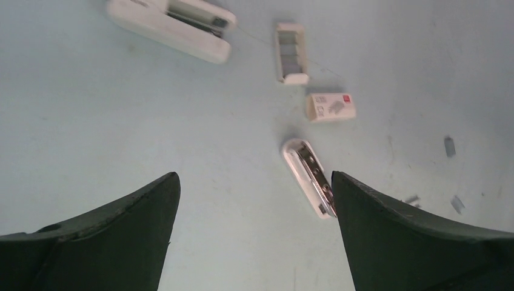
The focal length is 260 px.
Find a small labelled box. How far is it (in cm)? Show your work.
Position in the image: (331, 106)
Opposite edges: (306, 107), (355, 107)
Apparent size = 355 - 306 = 49 px
Physical size ≈ 5.9 cm
Depth = focal length × physical size / apparent size = 260 × 5.9 / 49 = 31.3 cm
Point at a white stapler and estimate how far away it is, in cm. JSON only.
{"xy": [186, 23], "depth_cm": 22.5}
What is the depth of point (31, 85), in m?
0.209
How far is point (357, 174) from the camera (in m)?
0.336
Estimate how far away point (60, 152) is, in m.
0.218
